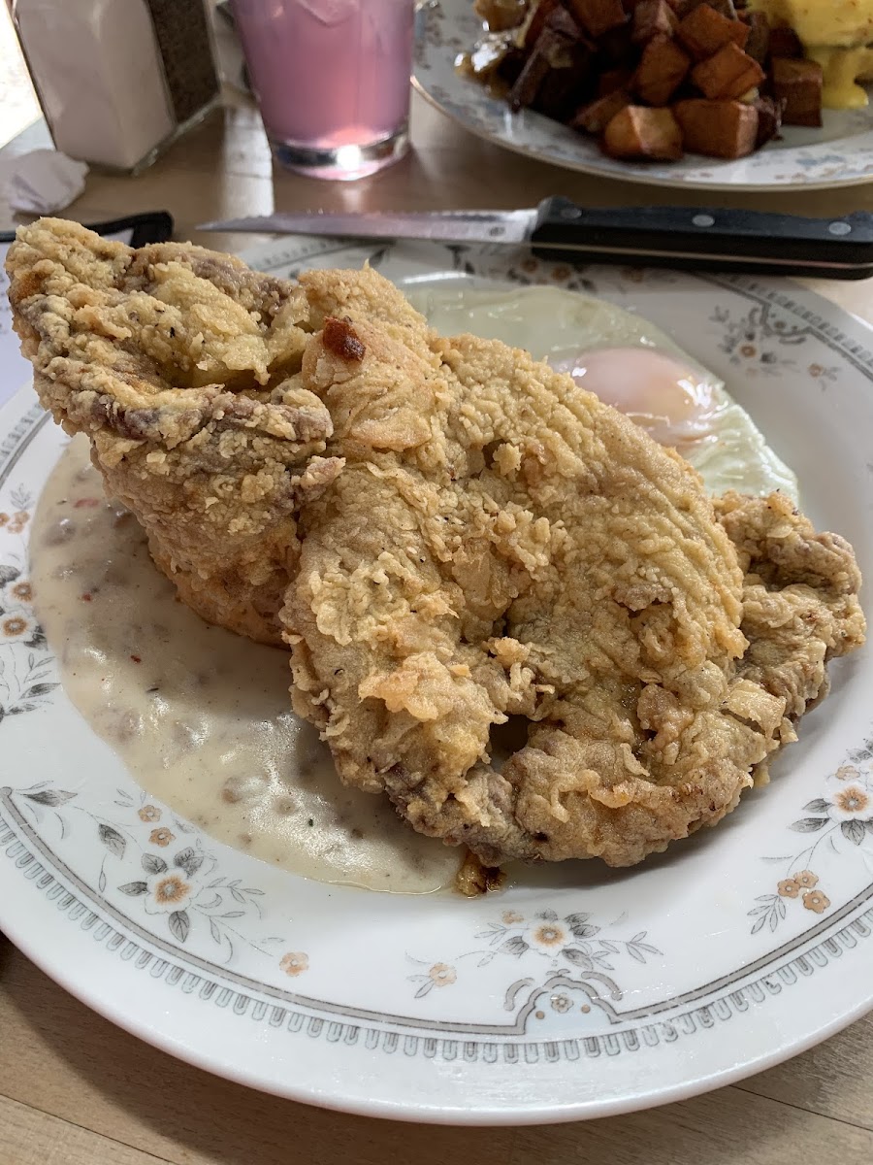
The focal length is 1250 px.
the egg yolk end-to-end length - 4.4 cm
camera depth of the fried egg - 33.0 cm
Euclidean the egg yolk at (648, 391)–the fried egg at (621, 372) - 1.0 cm
